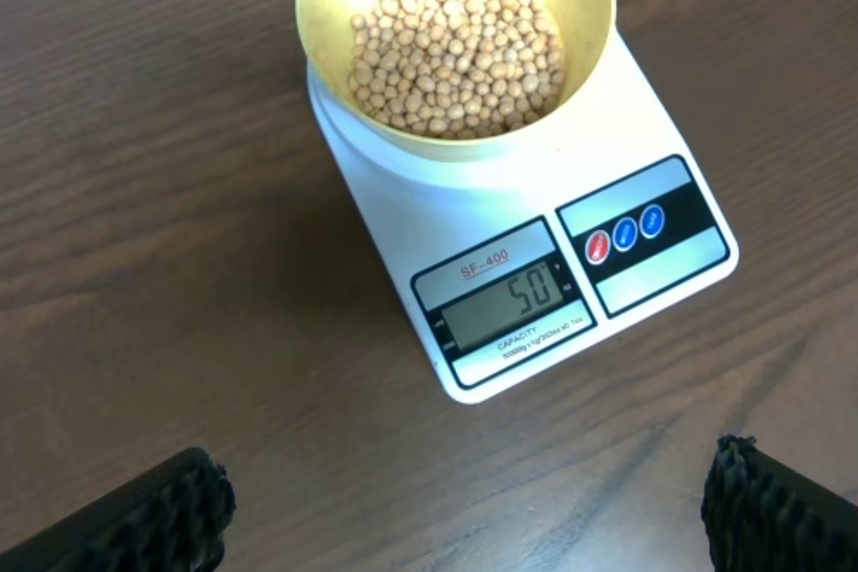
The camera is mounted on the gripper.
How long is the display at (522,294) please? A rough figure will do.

Taking its longest dimension, the display at (522,294) measures about 5cm.

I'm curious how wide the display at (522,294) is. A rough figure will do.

A gripper closing on the display at (522,294) needs an opening of about 2cm.

